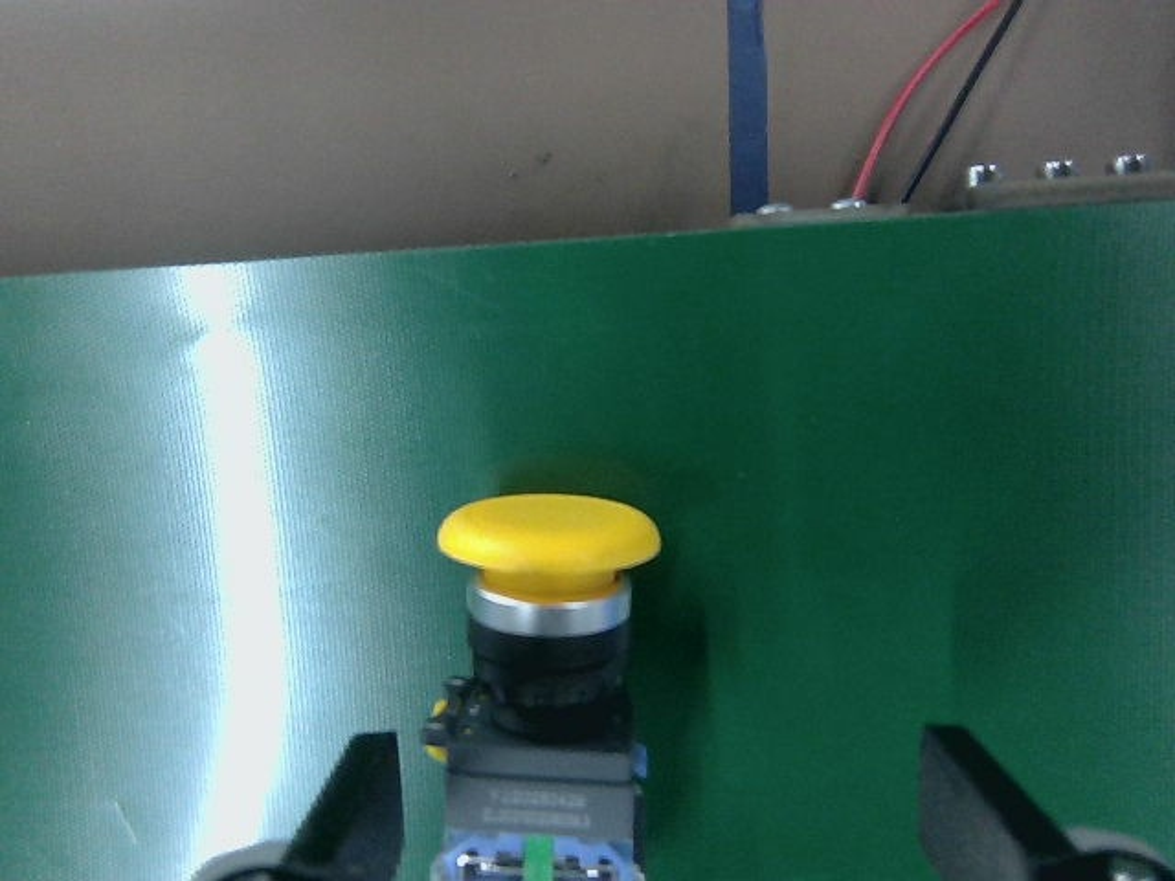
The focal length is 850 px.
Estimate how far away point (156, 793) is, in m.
0.18
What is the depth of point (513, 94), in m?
0.23
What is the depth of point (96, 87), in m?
0.23
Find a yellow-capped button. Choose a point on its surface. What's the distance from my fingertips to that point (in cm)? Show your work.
Where the fingertips would meet: pixel (655, 754), depth: about 16.0 cm
Yellow-capped button: pixel (540, 549), depth: about 15.1 cm
Forward = object depth - fingertip depth = 15.1 - 16.0 = -0.9 cm
Right of the fingertips: about -2.1 cm
Down from the fingertips: about -4.0 cm
Straight-line distance = sqrt(forward^2 + right^2 + down^2) = sqrt((-0.9)^2 + (-2.1)^2 + (-4.0)^2) = 4.6 cm
